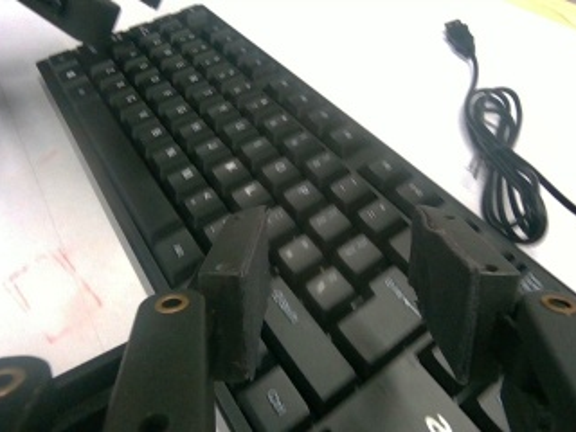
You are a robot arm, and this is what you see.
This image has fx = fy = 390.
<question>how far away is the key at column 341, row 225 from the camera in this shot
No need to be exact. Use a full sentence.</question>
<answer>The range from the camera to the key at column 341, row 225 is 16 centimeters.</answer>
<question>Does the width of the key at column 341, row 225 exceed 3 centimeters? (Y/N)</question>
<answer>N</answer>
